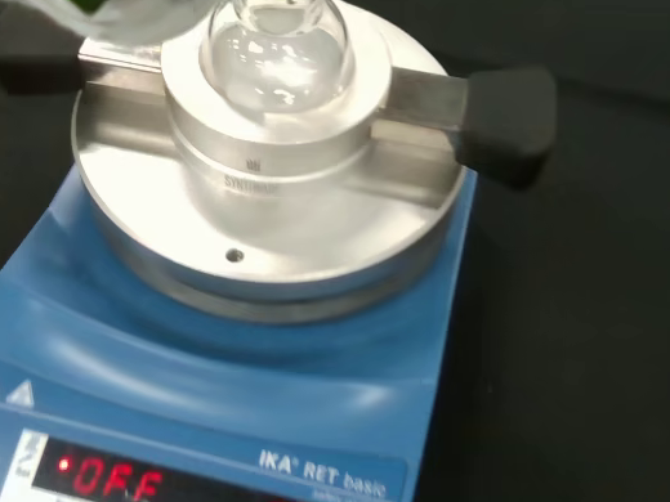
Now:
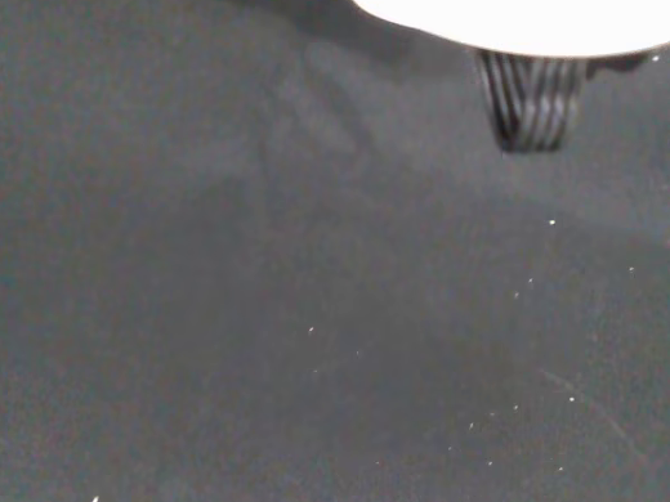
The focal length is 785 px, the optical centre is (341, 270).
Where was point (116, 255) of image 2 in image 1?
out of view
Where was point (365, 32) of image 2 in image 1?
out of view
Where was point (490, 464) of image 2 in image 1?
out of view
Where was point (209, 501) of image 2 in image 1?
out of view
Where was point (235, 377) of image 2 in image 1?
out of view
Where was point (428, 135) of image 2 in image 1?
out of view
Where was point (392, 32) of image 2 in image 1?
out of view
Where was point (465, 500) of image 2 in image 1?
out of view
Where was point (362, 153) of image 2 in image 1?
out of view
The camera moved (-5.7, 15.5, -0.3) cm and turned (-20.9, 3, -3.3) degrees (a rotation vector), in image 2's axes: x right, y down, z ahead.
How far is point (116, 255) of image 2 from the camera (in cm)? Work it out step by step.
Same point in image 1: out of view, so can't triangulate
Depth by eye ≈ 26.6 cm
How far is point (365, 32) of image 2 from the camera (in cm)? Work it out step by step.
Same point in image 1: out of view, so can't triangulate
Depth by eye ≈ 29.7 cm
